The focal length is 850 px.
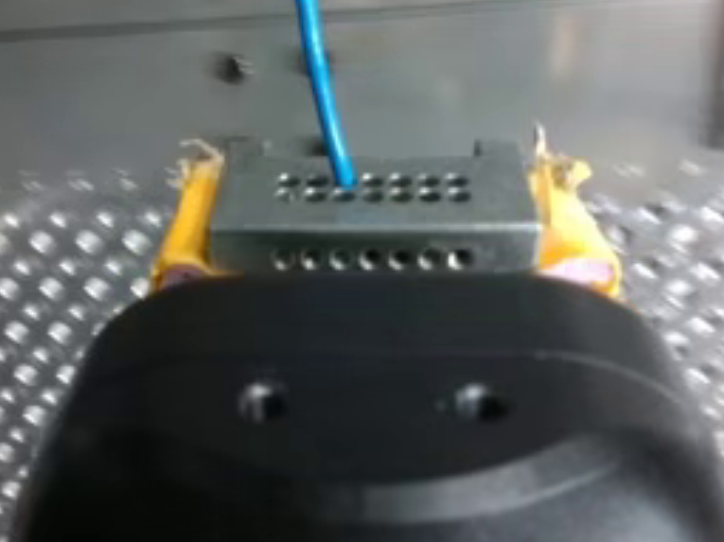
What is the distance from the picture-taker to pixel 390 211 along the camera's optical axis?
12.1cm

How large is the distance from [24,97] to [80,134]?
2.5 centimetres

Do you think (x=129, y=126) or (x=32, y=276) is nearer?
(x=129, y=126)

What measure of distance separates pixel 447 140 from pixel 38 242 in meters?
0.169

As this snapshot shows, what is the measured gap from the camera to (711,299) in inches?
11.65

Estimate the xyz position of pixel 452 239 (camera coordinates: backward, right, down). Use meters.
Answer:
(-0.119, 0.013, -0.004)

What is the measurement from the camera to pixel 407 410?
76 millimetres

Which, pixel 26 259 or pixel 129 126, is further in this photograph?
pixel 26 259

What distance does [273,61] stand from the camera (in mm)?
293

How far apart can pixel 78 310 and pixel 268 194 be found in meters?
0.245

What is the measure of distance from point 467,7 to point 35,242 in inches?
7.53

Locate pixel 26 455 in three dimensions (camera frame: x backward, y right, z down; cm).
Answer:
(-38.0, -15.0, 8.3)

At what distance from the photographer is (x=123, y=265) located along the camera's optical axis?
33.5 cm

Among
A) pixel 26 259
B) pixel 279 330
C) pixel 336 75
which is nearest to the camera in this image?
pixel 279 330

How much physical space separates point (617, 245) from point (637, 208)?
1.5 centimetres

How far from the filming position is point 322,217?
12.0cm

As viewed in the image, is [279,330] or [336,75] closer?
[279,330]

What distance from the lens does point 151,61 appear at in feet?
0.987

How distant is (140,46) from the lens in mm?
300

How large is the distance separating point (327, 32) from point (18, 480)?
0.250m

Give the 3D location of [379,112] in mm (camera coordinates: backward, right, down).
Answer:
(-292, 6, -55)

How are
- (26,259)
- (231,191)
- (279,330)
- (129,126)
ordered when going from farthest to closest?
(26,259)
(129,126)
(231,191)
(279,330)

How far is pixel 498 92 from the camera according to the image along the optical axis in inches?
11.12
